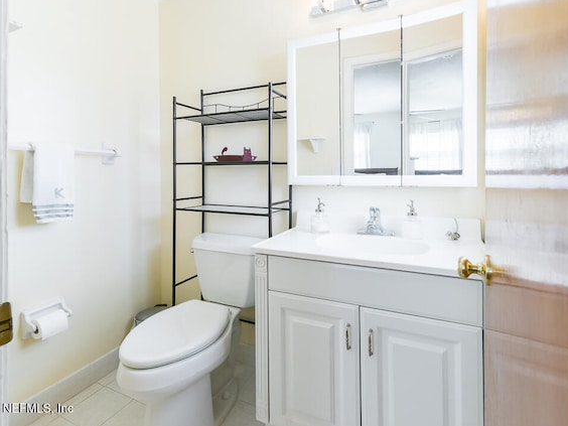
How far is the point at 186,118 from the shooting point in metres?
1.90

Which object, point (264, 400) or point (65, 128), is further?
point (65, 128)

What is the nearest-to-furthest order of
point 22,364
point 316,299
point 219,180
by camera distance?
point 316,299, point 22,364, point 219,180

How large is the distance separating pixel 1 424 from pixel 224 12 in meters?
2.13

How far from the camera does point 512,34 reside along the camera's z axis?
483 mm

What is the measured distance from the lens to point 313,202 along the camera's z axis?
1.81 m

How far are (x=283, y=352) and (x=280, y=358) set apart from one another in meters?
0.03

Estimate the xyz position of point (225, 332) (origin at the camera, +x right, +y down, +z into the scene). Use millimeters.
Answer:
(-269, 547, 1538)

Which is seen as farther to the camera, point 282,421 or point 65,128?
point 65,128

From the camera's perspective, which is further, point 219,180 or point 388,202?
point 219,180

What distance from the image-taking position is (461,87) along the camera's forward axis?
143cm

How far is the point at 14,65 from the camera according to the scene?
1.46 meters

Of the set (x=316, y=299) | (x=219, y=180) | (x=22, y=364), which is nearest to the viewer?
(x=316, y=299)

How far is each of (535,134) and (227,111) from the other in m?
1.83

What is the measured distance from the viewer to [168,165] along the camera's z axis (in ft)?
7.36

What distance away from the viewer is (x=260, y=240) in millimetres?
1906

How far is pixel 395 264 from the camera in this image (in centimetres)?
114

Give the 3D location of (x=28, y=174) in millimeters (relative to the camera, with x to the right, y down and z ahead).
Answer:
(-1146, -172, 1509)

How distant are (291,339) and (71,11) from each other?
1.91 metres

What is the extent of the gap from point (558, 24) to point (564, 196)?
0.16 meters

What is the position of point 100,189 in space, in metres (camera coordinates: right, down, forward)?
(-1.03, -0.13, 1.88)

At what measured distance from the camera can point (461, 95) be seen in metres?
1.44

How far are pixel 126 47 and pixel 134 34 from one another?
0.12 m
